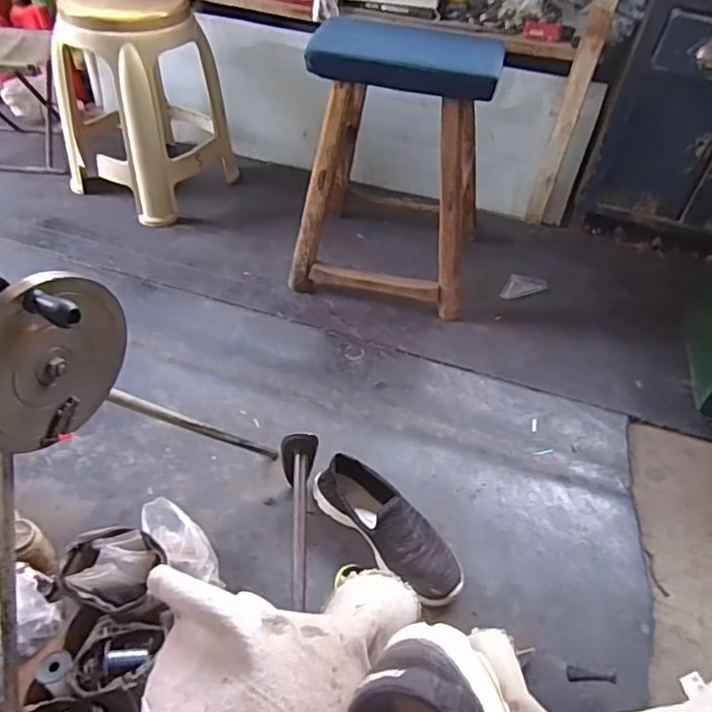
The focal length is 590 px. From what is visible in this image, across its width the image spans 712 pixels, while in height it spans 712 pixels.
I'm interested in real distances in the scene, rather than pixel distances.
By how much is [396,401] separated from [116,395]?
0.54 m

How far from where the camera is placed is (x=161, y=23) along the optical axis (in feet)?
3.73

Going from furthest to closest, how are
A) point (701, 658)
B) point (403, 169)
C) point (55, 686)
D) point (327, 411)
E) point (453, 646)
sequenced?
1. point (403, 169)
2. point (327, 411)
3. point (701, 658)
4. point (55, 686)
5. point (453, 646)

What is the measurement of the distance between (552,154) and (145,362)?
0.98 m

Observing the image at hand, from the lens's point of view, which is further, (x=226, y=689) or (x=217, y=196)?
(x=217, y=196)

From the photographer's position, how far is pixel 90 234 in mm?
1271

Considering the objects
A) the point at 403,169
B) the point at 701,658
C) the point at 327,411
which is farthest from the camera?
the point at 403,169

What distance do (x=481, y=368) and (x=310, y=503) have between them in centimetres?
43.7

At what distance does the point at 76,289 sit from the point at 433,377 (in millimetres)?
715

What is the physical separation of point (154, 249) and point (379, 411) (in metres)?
0.62

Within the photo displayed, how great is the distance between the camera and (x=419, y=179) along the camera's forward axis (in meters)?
1.52

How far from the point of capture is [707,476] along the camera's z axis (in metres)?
1.01

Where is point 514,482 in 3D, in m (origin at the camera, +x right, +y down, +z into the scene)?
(0.260, 0.208, 0.967)

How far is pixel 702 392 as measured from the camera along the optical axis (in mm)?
1089

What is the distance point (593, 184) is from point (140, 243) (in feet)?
3.40

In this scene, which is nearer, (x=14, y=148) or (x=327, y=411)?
(x=327, y=411)

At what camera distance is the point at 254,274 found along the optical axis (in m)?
1.23

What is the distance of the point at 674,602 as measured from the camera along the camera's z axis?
2.808ft

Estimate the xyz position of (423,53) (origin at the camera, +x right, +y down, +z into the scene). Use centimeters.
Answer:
(11.4, -51.3, 99.6)

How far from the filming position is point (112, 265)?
121.1 centimetres

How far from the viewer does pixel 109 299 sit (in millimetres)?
556

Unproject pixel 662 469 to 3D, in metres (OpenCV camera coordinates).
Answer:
(0.528, 0.195, 1.014)

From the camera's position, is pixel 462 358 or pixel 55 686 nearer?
pixel 55 686
